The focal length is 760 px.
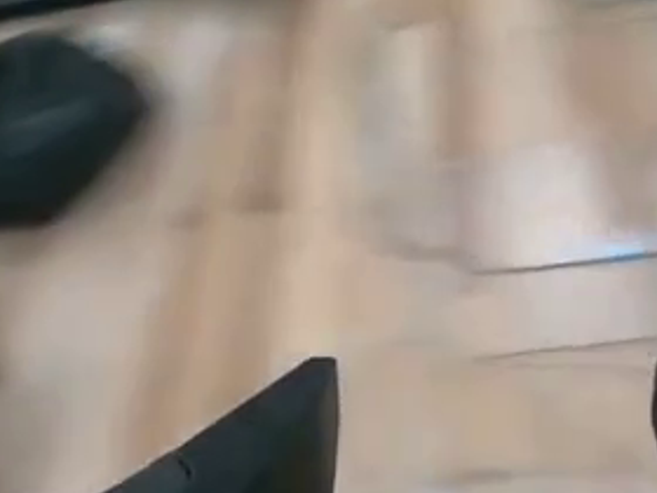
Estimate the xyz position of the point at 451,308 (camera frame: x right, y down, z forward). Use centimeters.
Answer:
(7.0, 3.5, 42.3)

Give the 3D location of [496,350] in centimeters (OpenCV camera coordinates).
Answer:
(9.0, 5.6, 39.8)

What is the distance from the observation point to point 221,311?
46.8cm

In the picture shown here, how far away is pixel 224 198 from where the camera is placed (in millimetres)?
529

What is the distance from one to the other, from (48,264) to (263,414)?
48.2 cm

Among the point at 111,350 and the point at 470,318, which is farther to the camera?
the point at 111,350

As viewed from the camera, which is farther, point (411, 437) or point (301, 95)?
point (301, 95)

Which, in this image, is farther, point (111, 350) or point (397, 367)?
point (111, 350)

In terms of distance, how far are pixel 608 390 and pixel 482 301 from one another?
0.09m

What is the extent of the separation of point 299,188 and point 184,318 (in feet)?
0.37

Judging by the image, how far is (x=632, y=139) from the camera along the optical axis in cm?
46.3

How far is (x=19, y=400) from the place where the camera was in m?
0.47

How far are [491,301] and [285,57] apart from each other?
0.29 meters

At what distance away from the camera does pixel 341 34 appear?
614mm

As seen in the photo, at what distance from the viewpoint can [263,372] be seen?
1.420ft

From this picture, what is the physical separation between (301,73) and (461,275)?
23.8 centimetres

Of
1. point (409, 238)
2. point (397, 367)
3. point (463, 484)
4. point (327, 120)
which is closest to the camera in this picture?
point (463, 484)

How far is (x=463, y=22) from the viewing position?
582 mm

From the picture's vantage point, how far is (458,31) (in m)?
0.58

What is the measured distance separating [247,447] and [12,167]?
0.51 metres

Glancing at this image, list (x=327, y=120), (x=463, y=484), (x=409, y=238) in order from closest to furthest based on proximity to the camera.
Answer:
(x=463, y=484) → (x=409, y=238) → (x=327, y=120)

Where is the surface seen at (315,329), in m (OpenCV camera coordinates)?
(-0.006, 0.048, 0.440)

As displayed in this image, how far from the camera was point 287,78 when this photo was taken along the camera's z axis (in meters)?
0.60
